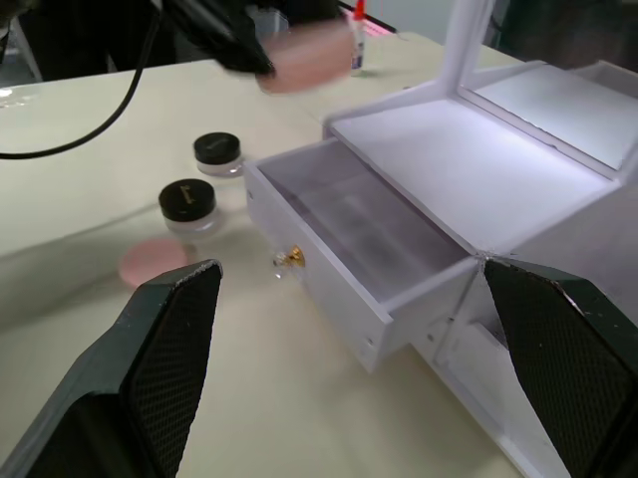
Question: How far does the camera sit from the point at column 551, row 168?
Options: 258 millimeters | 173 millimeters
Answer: 258 millimeters

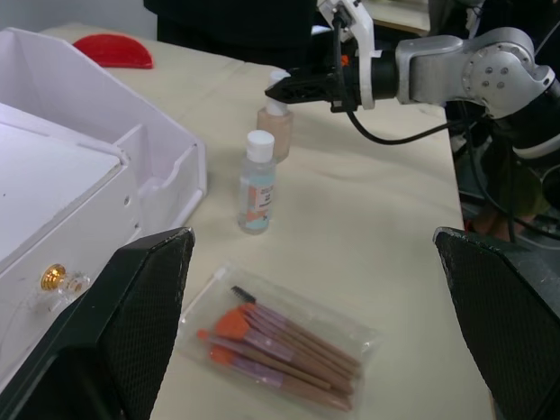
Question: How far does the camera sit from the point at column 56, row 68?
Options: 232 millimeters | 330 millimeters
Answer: 330 millimeters

